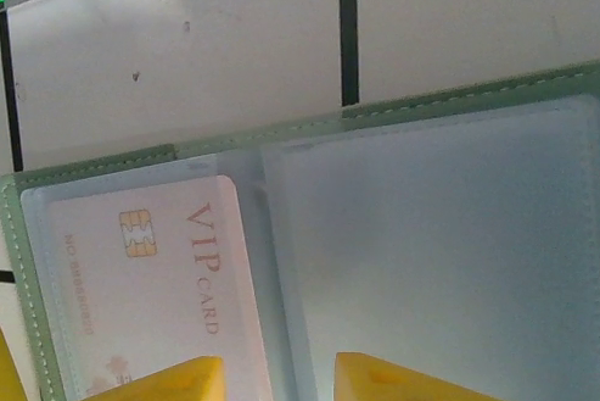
Operator: wrist camera: gripper needs up or down to point at the card holder at x=436, y=233? Format: JSON
Robot: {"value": "up"}
Operator: distance gripper fingertips→the pale credit card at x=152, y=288? Report lengths in millimeters. Format: JSON
Robot: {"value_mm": 42}
Operator: Find the left/right offset of the card holder at x=436, y=233 relative to the tips of the gripper. Report lengths in millimeters. Format: JSON Use signs: + is left.
Robot: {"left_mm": -31}
